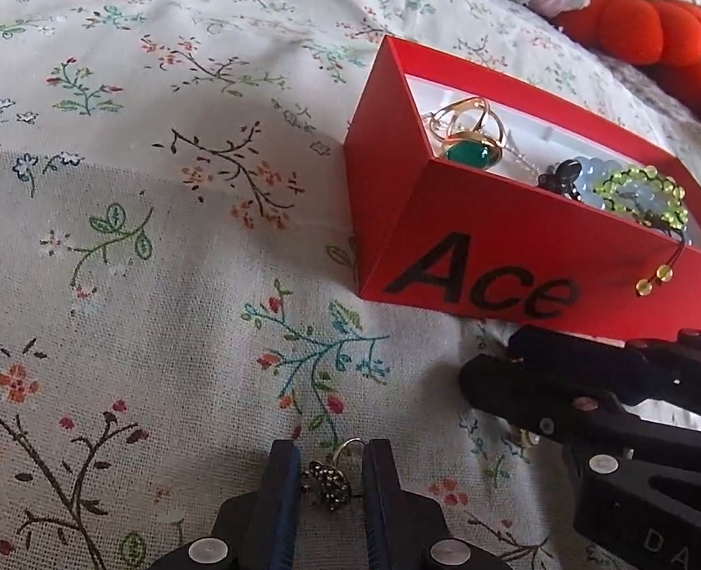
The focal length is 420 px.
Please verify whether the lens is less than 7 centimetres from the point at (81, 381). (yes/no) No
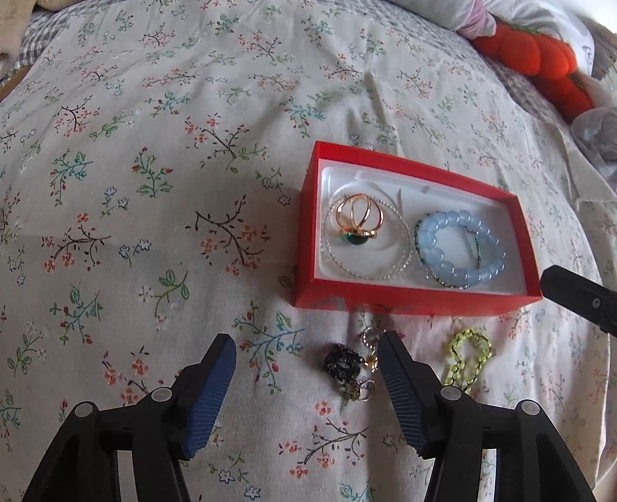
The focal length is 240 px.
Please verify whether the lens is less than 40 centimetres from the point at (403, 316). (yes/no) Yes
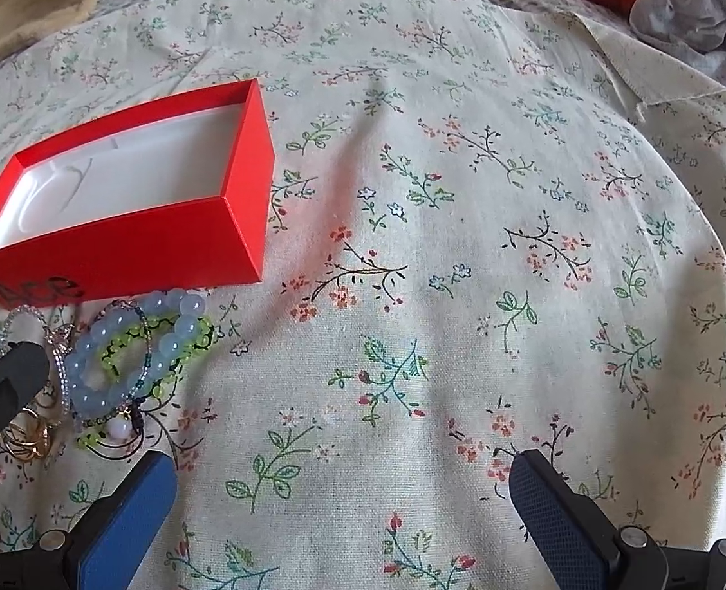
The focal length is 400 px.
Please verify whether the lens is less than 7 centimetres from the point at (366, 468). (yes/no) No
